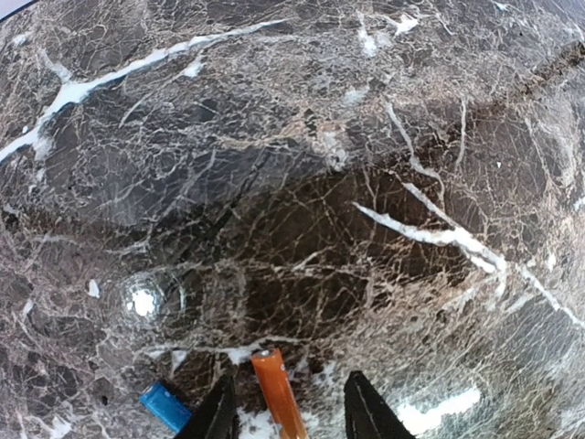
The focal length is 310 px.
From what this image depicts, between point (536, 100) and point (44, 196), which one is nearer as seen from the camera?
point (44, 196)

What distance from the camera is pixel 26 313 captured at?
0.10 metres

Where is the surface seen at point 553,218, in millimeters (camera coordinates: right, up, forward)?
(141, 1, 123)

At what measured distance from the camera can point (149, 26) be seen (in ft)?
0.38

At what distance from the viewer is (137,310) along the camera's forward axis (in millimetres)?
102

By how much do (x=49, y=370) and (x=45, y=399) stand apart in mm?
16

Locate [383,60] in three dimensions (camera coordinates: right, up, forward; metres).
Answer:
(0.044, 0.071, 0.122)

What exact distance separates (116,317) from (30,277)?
0.04m

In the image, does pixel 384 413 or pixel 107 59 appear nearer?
pixel 384 413

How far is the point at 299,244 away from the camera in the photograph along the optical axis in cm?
11.0

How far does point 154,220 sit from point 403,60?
0.412 ft

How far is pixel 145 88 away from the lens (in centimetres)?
11.2

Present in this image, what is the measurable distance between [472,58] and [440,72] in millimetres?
28

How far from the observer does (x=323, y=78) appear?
0.12 m

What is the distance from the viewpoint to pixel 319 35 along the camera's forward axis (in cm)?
12.1

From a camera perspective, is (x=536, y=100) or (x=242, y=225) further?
(x=536, y=100)

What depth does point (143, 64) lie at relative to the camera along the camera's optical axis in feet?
0.37

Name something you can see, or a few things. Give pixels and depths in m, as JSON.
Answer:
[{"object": "blue battery", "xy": [164, 405], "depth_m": 0.091}, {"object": "tabletop", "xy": [384, 146], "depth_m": 0.117}, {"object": "orange battery", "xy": [277, 395], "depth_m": 0.097}]
